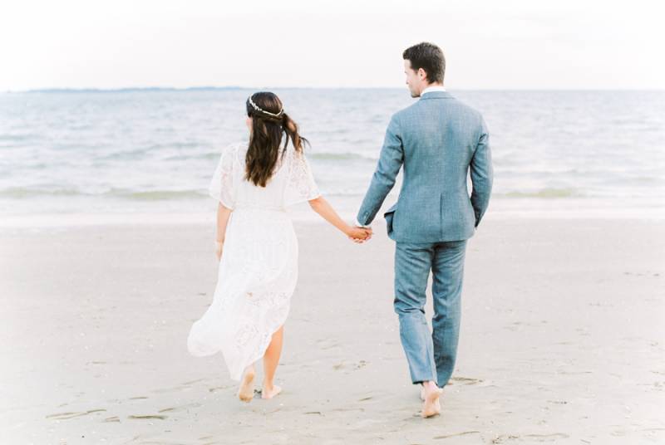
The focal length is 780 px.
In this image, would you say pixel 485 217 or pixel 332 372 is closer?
pixel 332 372

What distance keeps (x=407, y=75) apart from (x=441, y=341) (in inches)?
55.5

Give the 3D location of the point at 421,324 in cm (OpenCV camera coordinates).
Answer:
(46, 52, 402)

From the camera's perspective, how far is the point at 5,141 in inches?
1126

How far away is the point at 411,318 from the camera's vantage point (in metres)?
4.01

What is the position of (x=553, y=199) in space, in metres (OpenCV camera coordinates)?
(4.20, -0.43, 14.81)

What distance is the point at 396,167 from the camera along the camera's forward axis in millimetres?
3904

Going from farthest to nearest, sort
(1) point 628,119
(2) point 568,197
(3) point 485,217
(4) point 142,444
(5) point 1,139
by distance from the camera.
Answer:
1. (1) point 628,119
2. (5) point 1,139
3. (2) point 568,197
4. (3) point 485,217
5. (4) point 142,444

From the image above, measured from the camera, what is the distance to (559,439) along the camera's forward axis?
368cm

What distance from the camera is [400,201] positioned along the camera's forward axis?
158 inches

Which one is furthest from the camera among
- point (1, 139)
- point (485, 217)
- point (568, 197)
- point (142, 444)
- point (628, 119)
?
point (628, 119)

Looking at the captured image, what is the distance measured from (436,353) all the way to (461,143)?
114cm

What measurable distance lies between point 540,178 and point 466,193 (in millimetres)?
15198

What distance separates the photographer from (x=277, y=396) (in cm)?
436

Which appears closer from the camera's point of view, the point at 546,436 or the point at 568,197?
the point at 546,436

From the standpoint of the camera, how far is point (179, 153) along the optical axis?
24.2m

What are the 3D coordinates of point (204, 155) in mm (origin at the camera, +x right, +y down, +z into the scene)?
(-3887, -2025, 23578)

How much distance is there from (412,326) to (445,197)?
2.24 ft

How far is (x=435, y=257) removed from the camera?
4.08m

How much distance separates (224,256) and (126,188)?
43.9 ft

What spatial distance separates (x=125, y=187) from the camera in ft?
56.4

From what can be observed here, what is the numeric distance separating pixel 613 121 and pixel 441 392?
3937 cm

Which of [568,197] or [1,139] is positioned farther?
[1,139]
